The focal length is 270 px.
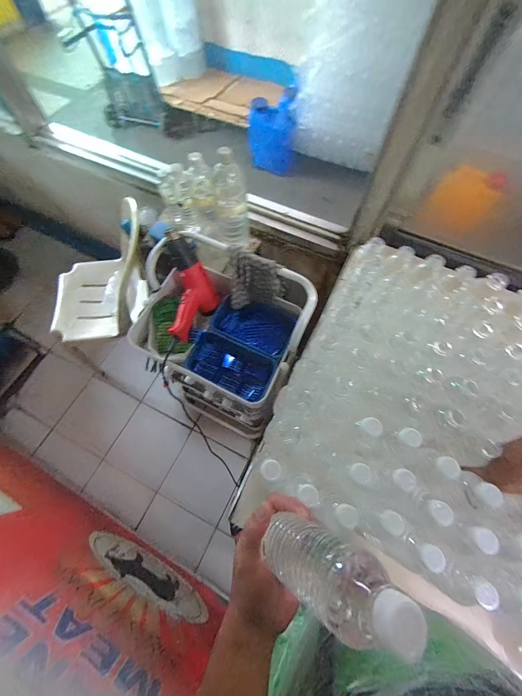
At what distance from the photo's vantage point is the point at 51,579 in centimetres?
61.3

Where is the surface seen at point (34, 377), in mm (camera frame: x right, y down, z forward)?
(-1153, 152, 1370)

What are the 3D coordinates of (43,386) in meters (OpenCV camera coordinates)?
(-1.107, 0.193, 1.365)

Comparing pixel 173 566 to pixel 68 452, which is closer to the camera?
pixel 173 566

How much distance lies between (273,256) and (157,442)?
957 millimetres

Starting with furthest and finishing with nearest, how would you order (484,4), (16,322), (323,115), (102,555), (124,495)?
1. (323,115)
2. (16,322)
3. (124,495)
4. (102,555)
5. (484,4)

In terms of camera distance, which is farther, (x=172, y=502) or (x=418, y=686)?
(x=172, y=502)

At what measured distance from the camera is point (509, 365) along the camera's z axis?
0.43m

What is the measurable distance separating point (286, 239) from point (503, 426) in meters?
0.70

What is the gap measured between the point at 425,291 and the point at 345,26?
5.434 ft

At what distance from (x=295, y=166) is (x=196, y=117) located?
2.925 ft

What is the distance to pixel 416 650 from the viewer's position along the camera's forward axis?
139 millimetres

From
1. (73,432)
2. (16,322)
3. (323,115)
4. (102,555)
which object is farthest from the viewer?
(323,115)

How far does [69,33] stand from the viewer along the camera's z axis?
1.66 m

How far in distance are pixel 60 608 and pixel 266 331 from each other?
75.4cm

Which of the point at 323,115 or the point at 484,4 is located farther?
the point at 323,115

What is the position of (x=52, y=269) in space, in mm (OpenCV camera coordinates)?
(-1291, -488, 1662)

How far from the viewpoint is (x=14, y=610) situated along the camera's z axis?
50.6 centimetres

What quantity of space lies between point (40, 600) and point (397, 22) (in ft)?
7.51

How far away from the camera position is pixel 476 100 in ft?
4.19

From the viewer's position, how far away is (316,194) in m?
2.08

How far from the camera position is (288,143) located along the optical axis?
1.88 metres

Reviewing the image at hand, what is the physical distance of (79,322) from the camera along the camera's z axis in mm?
1060
